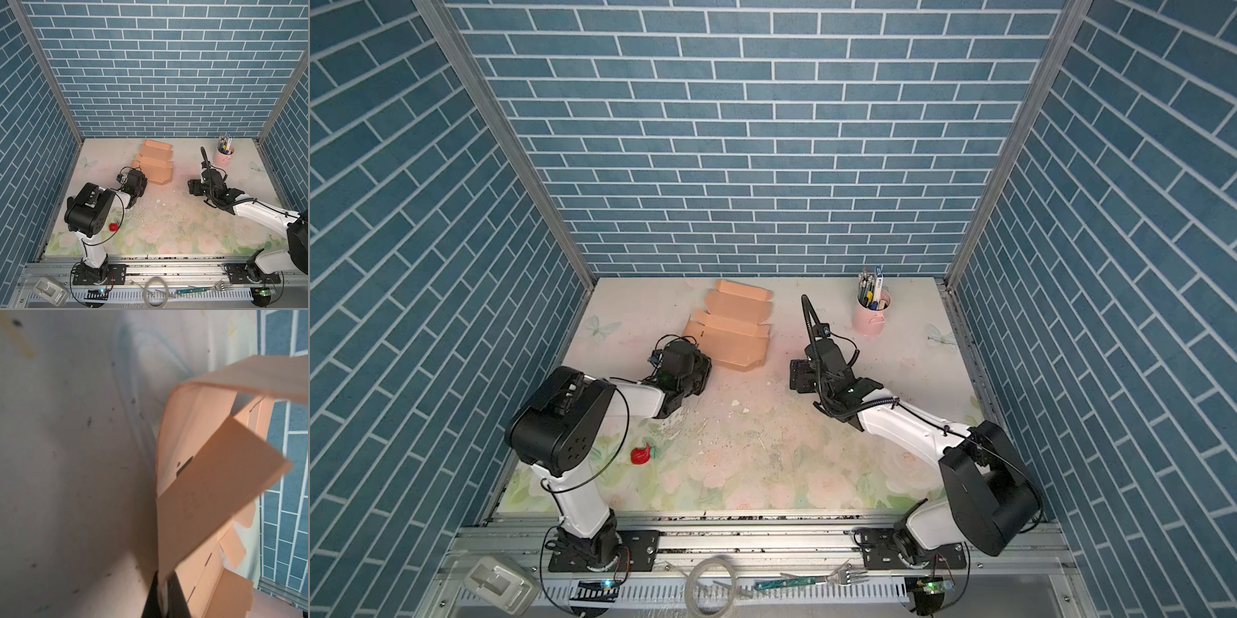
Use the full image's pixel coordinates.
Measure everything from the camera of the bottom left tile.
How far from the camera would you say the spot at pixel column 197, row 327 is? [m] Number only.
0.147

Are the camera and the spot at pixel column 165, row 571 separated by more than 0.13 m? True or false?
false

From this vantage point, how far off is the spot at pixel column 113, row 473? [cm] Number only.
9.4

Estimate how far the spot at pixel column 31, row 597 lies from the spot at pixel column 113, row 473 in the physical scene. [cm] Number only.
5.8

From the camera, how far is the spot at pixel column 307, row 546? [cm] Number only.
45.4

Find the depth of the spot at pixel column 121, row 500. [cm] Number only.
9.8

